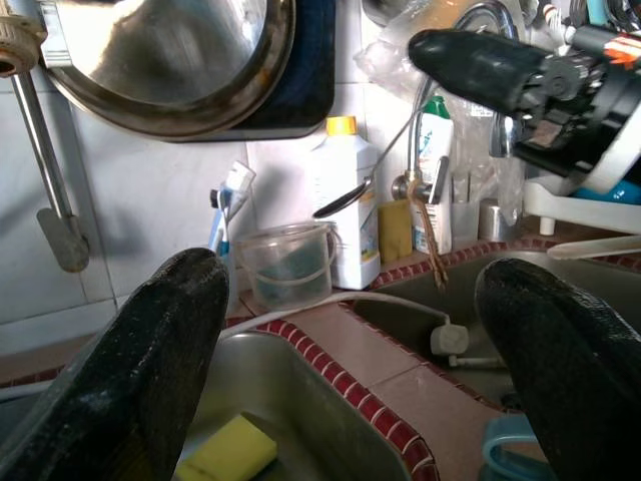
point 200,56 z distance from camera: 40.2cm.
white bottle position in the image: 350,241
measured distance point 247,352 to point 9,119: 34.2cm.
